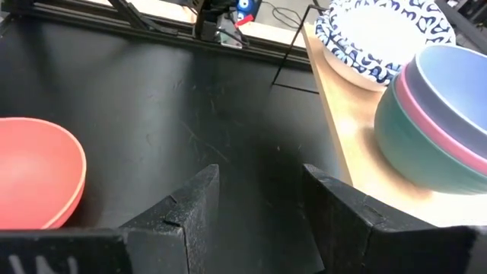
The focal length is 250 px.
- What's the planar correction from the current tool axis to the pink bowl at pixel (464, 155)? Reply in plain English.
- The sideways and vertical offset from the gripper's axis to the pink bowl at pixel (464, 155) is 154 mm to the right and 22 mm down.
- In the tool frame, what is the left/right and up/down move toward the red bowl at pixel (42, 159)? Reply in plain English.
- To line the gripper up with the red bowl at pixel (42, 159) in its own frame, it should move 280 mm to the left and 91 mm down.
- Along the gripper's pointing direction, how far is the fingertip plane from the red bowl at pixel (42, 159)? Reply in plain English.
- The forward offset of the red bowl at pixel (42, 159) from the gripper's fingertips along the gripper's pointing direction is 201 mm.
